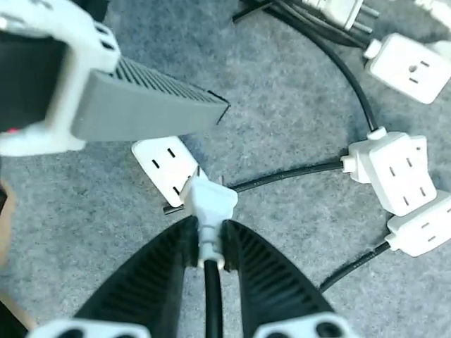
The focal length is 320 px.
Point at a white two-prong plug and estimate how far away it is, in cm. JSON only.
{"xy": [212, 201], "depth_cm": 14.3}
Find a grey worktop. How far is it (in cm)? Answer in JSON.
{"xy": [296, 127], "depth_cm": 23.2}
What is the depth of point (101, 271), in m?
0.224
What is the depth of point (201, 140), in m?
0.225
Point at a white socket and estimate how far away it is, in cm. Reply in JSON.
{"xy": [165, 165], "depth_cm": 20.5}
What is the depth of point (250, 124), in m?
0.228
